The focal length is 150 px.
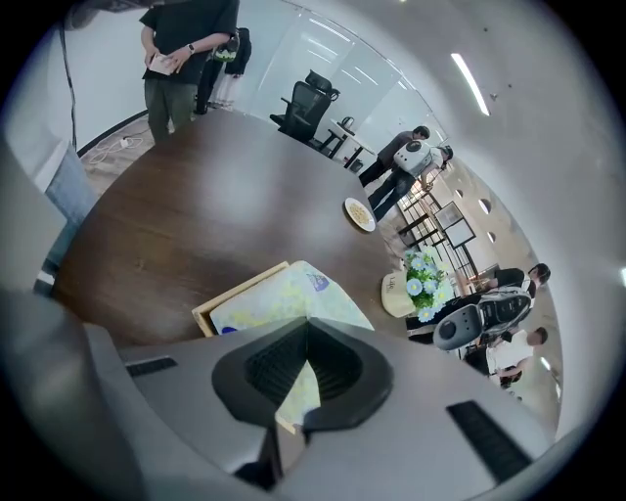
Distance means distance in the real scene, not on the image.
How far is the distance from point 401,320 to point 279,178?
22.40 inches

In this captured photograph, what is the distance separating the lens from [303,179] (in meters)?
0.470

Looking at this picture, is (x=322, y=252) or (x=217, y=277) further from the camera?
(x=322, y=252)

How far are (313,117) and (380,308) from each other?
1.949 metres

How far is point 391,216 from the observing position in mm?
3176

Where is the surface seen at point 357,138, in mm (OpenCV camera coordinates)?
(792, -1860, 2140)

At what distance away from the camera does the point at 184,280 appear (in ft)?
0.584

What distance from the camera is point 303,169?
1.653 feet

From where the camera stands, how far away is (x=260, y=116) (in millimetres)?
2433

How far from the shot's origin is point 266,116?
8.052 feet

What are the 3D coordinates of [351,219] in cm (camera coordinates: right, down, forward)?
(14.1, -9.6, 50.3)

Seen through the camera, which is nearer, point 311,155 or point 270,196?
point 270,196

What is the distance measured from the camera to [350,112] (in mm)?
2353

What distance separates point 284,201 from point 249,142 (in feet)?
0.927

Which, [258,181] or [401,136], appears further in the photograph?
[401,136]

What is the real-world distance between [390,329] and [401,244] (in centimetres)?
286.9

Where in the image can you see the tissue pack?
(292, 293)

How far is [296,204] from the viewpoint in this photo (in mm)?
388
